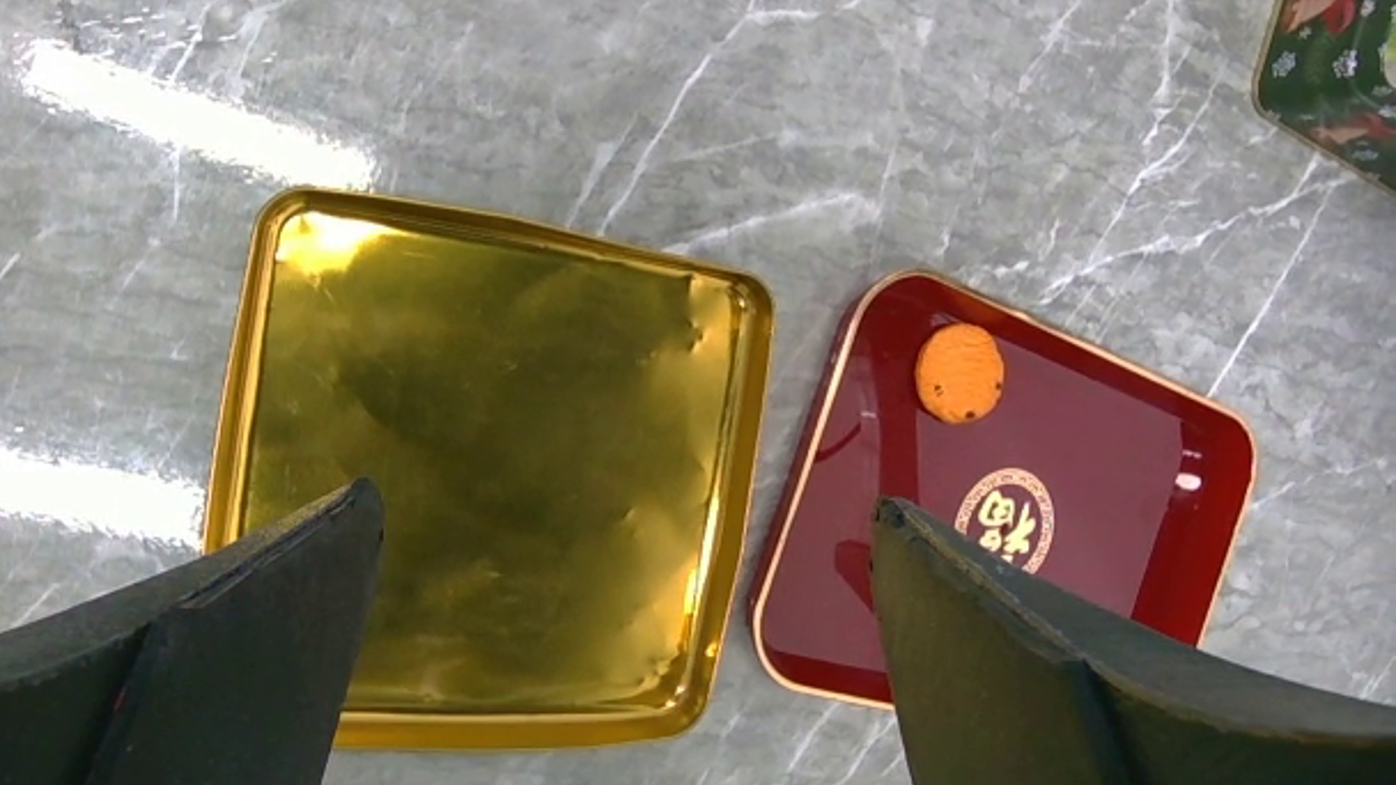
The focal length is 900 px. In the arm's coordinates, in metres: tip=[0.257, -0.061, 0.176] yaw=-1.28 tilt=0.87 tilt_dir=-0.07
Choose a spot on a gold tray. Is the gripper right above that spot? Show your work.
Gold tray: pixel (547, 389)
Where the gripper would land: (451, 417)
Gap right in the image ≈ 0.033 m
Gap up in the image ≈ 0.009 m
Image right, in the arm's axes = (cos(yaw), sin(yaw)) = (cos(-1.28), sin(-1.28)) = (0.287, -0.958)
Image up, in the arm's axes = (-sin(yaw), cos(yaw)) = (0.958, 0.287)
Move = gap right · image right + gap up · image up = 0.033 · (0.287, -0.958) + 0.009 · (0.958, 0.287) = (0.018, -0.029) m
New position = tip + move = (0.257, -0.061) + (0.018, -0.029) = (0.275, -0.090) m
Distance to move = √(0.018² + (-0.029)²) = 0.034 m
Lined up (within 0.02 m)? 0.034 ≥ 0.02, so no
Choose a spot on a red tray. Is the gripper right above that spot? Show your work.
Red tray: pixel (1117, 473)
Where the gripper would land: (451, 417)
Gap right in the image ≈ 0.301 m
Gap up in the image ≈ -0.033 m
Image right, in the arm's axes = (cos(yaw), sin(yaw)) = (cos(-1.28), sin(-1.28)) = (0.287, -0.958)
Image up, in the arm's axes = (-sin(yaw), cos(yaw)) = (0.958, 0.287)
Move = gap right · image right + gap up · image up = 0.301 · (0.287, -0.958) + (-0.033) · (0.958, 0.287) = (0.055, -0.298) m
New position = tip + move = (0.257, -0.061) + (0.055, -0.298) = (0.312, -0.359) m
Distance to move = √(0.055² + (-0.298)²) = 0.303 m
Lined up (within 0.02 m)? 0.303 ≥ 0.02, so no
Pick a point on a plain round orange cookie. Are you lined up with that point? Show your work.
Plain round orange cookie: pixel (960, 366)
Where the gripper would land: (451, 417)
Gap right in the image ≈ 0.202 m
Gap up in the image ≈ 0.017 m
Image right, in the arm's axes = (cos(yaw), sin(yaw)) = (cos(-1.28), sin(-1.28)) = (0.287, -0.958)
Image up, in the arm's axes = (-sin(yaw), cos(yaw)) = (0.958, 0.287)
Move = gap right · image right + gap up · image up = 0.202 · (0.287, -0.958) + 0.017 · (0.958, 0.287) = (0.074, -0.189) m
New position = tip + move = (0.257, -0.061) + (0.074, -0.189) = (0.331, -0.250) m
Distance to move = √(0.074² + (-0.189)²) = 0.203 m
Lined up (within 0.02 m)? 0.203 ≥ 0.02, so no
